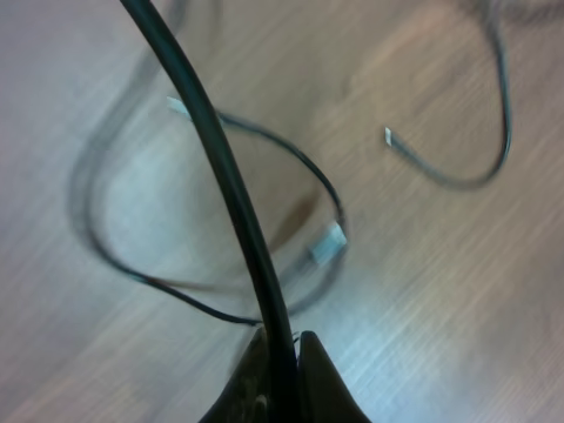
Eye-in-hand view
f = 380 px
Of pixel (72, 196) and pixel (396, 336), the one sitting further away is pixel (396, 336).
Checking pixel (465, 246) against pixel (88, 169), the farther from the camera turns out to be pixel (465, 246).
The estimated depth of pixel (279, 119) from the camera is 29 centimeters.
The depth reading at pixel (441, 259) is 34 centimeters.
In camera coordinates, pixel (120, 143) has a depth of 27 centimeters.
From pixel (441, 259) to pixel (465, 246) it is 3 centimeters.
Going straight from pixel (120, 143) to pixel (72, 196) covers 5 centimeters.
